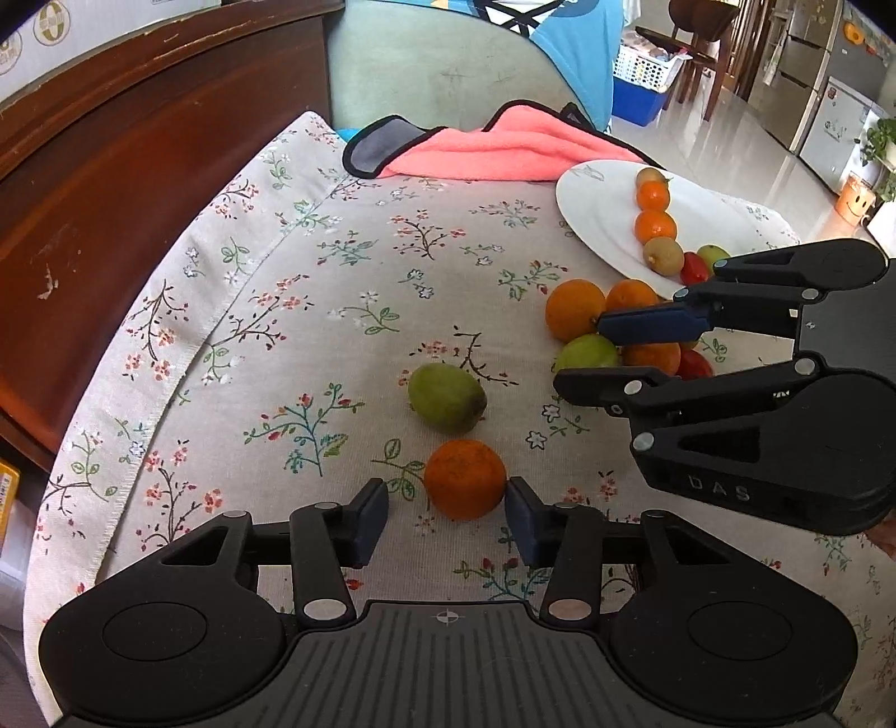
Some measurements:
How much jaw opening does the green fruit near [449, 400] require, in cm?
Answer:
3.5 cm
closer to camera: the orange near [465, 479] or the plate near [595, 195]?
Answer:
the orange
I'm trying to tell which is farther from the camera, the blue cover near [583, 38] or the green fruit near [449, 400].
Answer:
the blue cover
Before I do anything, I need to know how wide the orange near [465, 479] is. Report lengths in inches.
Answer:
1.2 in
